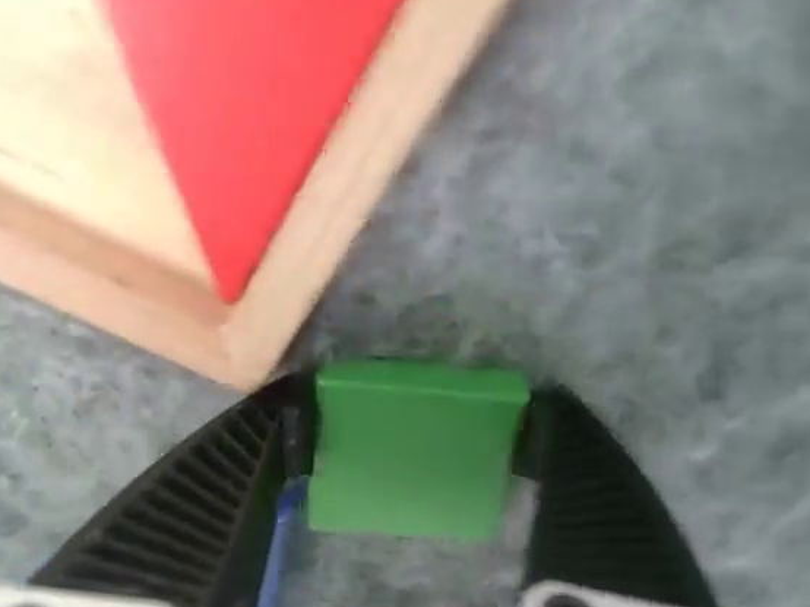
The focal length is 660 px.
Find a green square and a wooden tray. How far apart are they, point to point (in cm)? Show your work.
Green square: at (417, 436), depth ~ 11.5 cm
Wooden tray: at (24, 171), depth ~ 10.1 cm
Gap in the image plane ~ 7.5 cm
Depth gap = 11.5 - 10.1 = 1.4 cm
Total distance = sqrt(gap in the image plane**2 + depth gap**2) = sqrt(7.5**2 + 1.4**2) = 7.6 cm
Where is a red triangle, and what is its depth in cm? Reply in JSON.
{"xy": [249, 37], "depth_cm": 8.2}
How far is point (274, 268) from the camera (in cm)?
9.8
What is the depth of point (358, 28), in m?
0.081
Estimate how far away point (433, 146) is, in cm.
9.6
